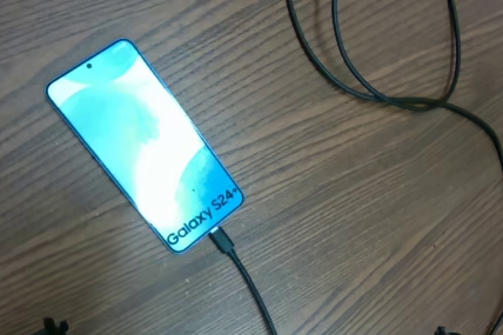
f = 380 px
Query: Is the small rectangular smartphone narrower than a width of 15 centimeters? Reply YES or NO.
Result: YES
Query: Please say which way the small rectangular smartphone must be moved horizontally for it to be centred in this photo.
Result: Right
